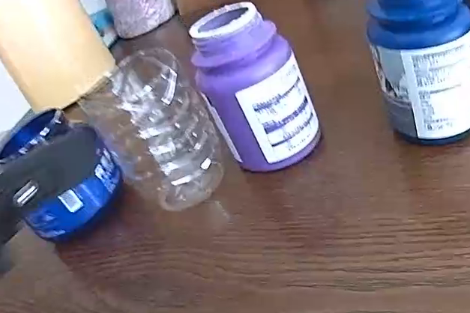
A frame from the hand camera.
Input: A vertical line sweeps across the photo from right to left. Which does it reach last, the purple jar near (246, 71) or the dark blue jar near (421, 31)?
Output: the purple jar
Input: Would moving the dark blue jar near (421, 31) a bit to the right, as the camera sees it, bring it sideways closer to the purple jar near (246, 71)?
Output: no
